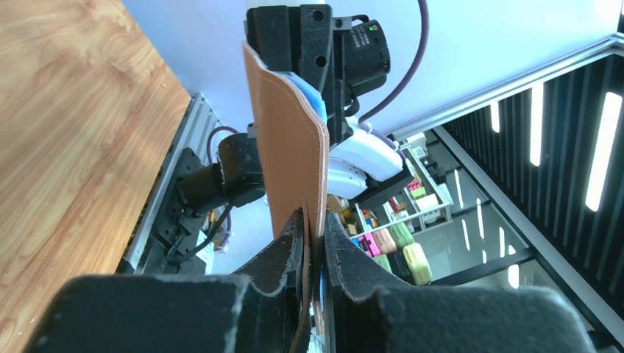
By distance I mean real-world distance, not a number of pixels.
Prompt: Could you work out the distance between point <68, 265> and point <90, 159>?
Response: around 0.121 m

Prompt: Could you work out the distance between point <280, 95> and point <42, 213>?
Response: around 0.258 m

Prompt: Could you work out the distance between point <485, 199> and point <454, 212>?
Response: around 0.468 m

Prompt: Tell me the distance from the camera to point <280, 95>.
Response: around 0.138 m

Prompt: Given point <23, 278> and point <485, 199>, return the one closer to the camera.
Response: point <23, 278>

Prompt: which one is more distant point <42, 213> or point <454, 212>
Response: point <454, 212>

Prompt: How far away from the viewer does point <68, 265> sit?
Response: around 0.268 m

